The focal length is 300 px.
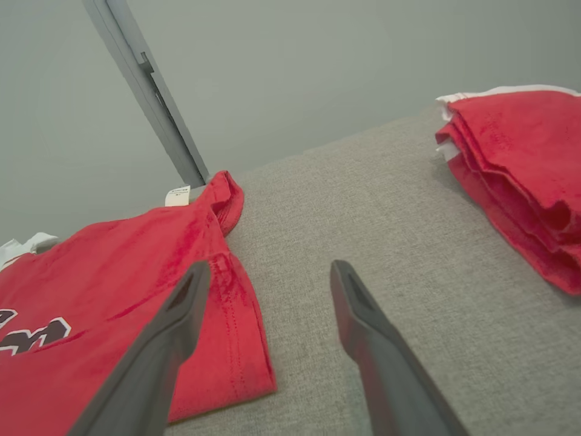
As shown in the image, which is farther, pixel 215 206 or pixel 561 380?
pixel 215 206

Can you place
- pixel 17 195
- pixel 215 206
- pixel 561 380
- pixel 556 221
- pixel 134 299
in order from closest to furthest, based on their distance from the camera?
1. pixel 561 380
2. pixel 556 221
3. pixel 134 299
4. pixel 215 206
5. pixel 17 195

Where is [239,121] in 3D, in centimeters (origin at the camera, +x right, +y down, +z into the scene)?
(-10.5, -19.5, 61.2)

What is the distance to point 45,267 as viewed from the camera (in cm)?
25.9

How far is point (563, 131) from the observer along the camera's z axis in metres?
0.190

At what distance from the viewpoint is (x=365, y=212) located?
22.3cm

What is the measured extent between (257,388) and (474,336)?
10.1 centimetres

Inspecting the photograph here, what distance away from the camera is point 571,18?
595 mm

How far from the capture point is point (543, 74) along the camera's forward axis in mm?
646

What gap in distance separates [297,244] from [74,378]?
158 millimetres

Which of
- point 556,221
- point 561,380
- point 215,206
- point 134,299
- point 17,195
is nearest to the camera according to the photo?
point 561,380

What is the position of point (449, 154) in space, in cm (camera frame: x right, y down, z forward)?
(10.9, -4.4, 21.9)

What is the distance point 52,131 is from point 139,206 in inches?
8.74

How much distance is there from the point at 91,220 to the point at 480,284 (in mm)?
785

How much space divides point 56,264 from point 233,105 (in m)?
0.440

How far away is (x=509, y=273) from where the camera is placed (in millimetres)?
157

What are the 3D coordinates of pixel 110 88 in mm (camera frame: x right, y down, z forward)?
(-339, -244, 546)

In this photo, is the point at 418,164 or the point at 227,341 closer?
the point at 227,341

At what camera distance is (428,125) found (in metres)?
0.324

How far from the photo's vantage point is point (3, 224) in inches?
25.68

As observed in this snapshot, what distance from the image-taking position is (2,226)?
0.653 m

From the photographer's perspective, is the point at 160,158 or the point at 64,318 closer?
the point at 64,318

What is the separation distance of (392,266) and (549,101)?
15.9 centimetres
